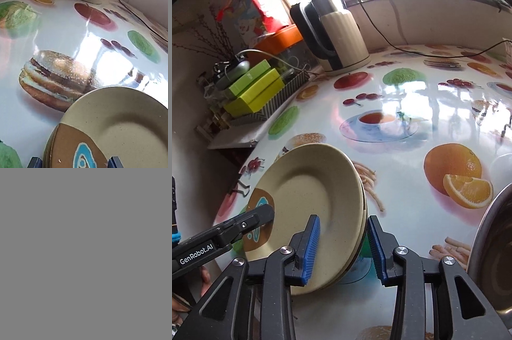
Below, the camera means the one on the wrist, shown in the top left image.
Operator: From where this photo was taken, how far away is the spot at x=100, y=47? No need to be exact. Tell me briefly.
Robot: Maybe 27cm.
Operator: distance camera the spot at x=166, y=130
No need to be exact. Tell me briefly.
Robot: Approximately 16cm.
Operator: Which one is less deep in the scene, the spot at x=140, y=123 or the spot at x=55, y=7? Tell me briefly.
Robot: The closer one is the spot at x=140, y=123.
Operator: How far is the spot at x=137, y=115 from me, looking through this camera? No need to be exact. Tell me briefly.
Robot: The spot at x=137, y=115 sits about 15cm away.
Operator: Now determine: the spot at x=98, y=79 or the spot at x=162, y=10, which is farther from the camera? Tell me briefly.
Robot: The spot at x=162, y=10 is the farther one.
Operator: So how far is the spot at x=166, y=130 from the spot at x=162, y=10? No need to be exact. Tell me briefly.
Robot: I get 59cm.
